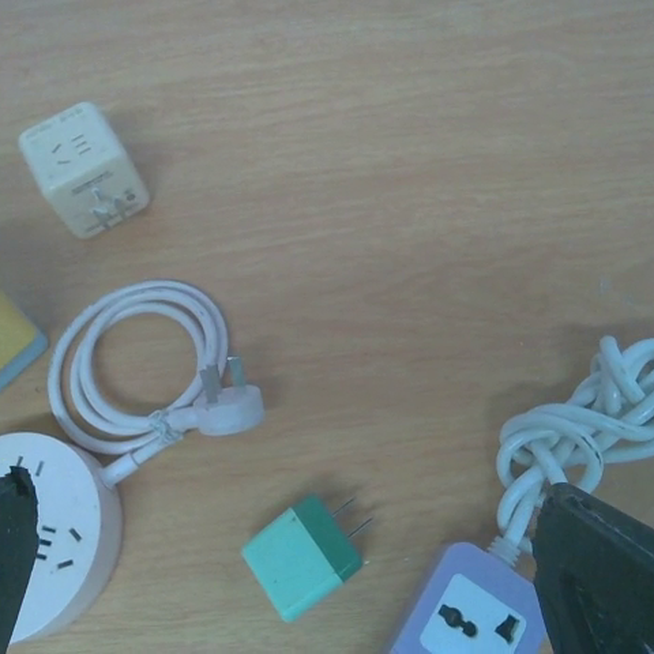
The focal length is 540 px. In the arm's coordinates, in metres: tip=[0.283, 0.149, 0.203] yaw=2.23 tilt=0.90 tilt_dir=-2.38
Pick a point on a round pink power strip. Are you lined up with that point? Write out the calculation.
Round pink power strip: pixel (55, 538)
Going straight down, the gripper lands at: (334, 552)
Offset right in the picture ≈ -0.136 m
Offset up in the picture ≈ 0.006 m
Picture right, in the arm's axes = (cos(yaw), sin(yaw)) = (cos(2.23), sin(2.23)) = (-0.612, 0.790)
Picture up, in the arm's axes = (-sin(yaw), cos(yaw)) = (-0.790, -0.612)
Move = offset right × picture right + offset up × picture up = -0.136 × (-0.612, 0.790) + 0.006 × (-0.790, -0.612) = (0.078, -0.111) m
New position = tip + move = (0.283, 0.149) + (0.078, -0.111) = (0.361, 0.038) m
Length of the move = √(0.078² + (-0.111)²) = 0.136 m
Lined up (within 0.02 m)? 0.136 ≥ 0.02, so no
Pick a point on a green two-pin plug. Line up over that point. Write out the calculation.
Green two-pin plug: pixel (305, 556)
Going straight down, the gripper lands at: (334, 552)
Offset right in the picture ≈ -0.013 m
Offset up in the picture ≈ -0.001 m
Picture right, in the arm's axes = (cos(yaw), sin(yaw)) = (cos(2.23), sin(2.23)) = (-0.612, 0.790)
Picture up, in the arm's axes = (-sin(yaw), cos(yaw)) = (-0.790, -0.612)
Move = offset right × picture right + offset up × picture up = -0.013 × (-0.612, 0.790) + (-0.001) × (-0.790, -0.612) = (0.009, -0.010) m
New position = tip + move = (0.283, 0.149) + (0.009, -0.010) = (0.292, 0.139) m
Length of the move = √(0.009² + (-0.010)²) = 0.013 m
Already lined up (within 0.02 m)? 0.013 < 0.02, so yes
